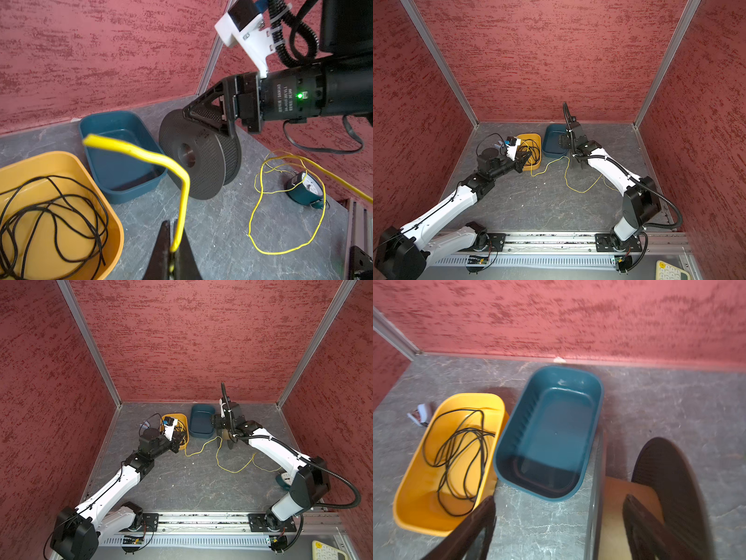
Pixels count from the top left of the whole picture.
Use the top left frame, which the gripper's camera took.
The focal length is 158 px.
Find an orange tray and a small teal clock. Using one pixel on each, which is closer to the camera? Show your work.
Orange tray: at (116, 233), depth ~ 26.1 cm
Small teal clock: at (306, 191), depth ~ 45.1 cm
Compare the depths: 26.1 < 45.1
Closer to the camera: orange tray
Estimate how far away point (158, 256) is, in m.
0.07
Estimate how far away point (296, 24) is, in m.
0.16
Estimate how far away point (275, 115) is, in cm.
18.6
